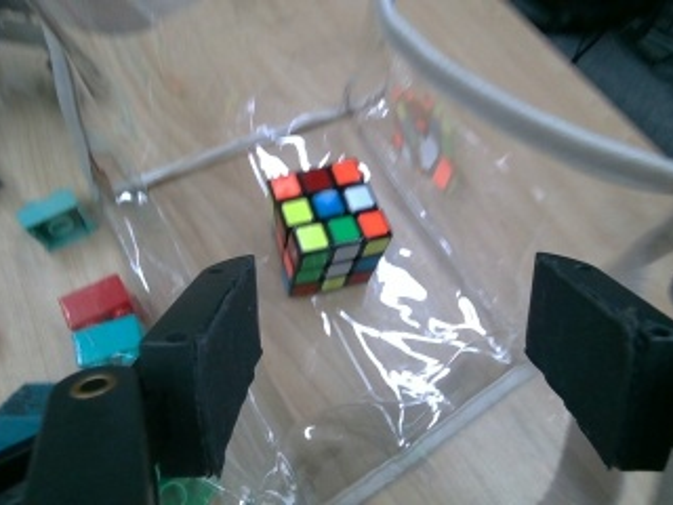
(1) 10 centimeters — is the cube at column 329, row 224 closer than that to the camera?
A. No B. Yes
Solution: A
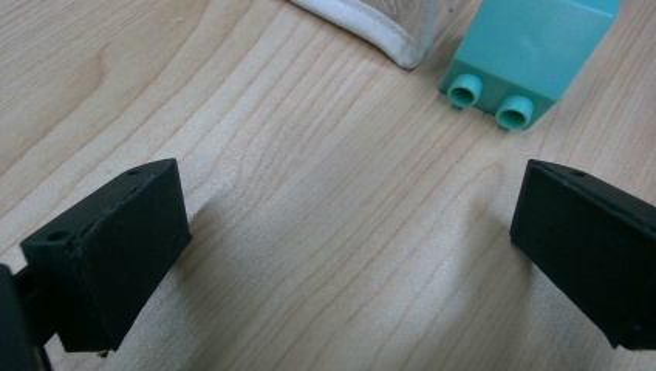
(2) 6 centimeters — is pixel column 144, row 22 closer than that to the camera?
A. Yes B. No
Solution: B
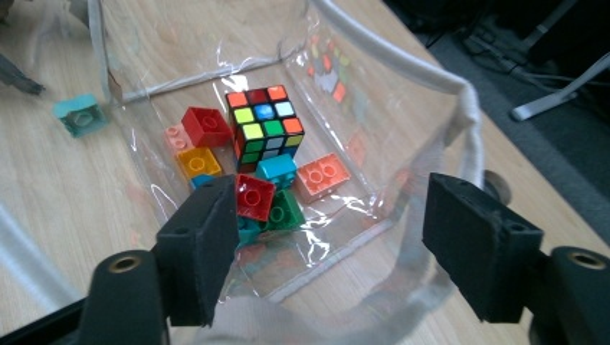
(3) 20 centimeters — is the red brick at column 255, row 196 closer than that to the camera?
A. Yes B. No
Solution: B
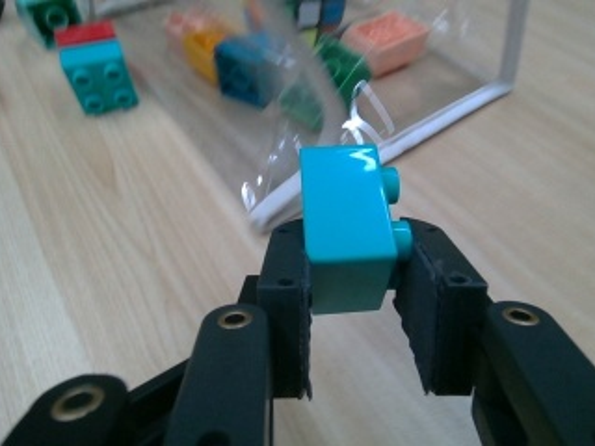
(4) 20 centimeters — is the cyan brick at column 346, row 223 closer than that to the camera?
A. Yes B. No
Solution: A
